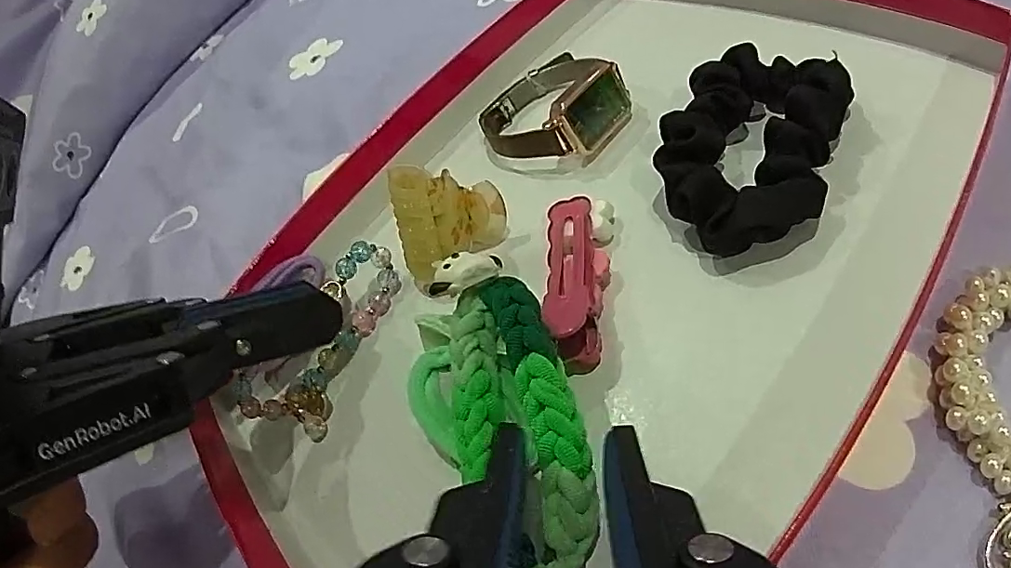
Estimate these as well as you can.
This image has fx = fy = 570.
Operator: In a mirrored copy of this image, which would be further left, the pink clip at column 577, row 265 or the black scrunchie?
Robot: the black scrunchie
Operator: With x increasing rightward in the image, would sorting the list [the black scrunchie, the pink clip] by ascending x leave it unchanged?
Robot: no
